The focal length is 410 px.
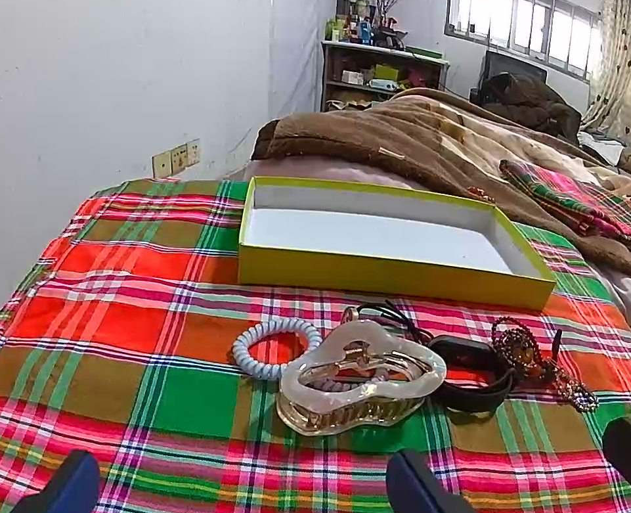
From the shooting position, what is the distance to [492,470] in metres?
0.186

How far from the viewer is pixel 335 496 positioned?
168 millimetres

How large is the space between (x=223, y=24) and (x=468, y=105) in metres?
1.109

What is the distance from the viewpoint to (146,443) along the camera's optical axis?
0.177m

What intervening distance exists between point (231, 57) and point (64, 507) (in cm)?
164.1

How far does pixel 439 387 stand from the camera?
221 millimetres

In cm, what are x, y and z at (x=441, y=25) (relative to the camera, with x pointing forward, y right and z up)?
(229.6, 89.1, 156.8)

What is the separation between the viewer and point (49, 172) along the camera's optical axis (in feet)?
2.732

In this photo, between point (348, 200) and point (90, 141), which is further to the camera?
point (90, 141)

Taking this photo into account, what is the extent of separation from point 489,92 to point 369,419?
252.4 centimetres

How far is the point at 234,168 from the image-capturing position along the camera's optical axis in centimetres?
166.8

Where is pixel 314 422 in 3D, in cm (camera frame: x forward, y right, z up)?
(18.8, 0.1, -8.1)

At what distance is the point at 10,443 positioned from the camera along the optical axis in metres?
0.155

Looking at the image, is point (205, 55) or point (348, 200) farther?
point (205, 55)

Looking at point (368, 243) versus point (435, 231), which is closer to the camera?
point (368, 243)

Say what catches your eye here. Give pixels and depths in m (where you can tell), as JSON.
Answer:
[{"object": "pale blue coil hair tie", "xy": [277, 346]}, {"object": "black band", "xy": [477, 374]}, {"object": "dark bead string", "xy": [520, 345]}, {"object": "empty yellow-green box", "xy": [385, 270], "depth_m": 0.303}]

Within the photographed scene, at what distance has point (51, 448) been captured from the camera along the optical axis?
16.1 centimetres

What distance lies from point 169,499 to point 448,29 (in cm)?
288.6
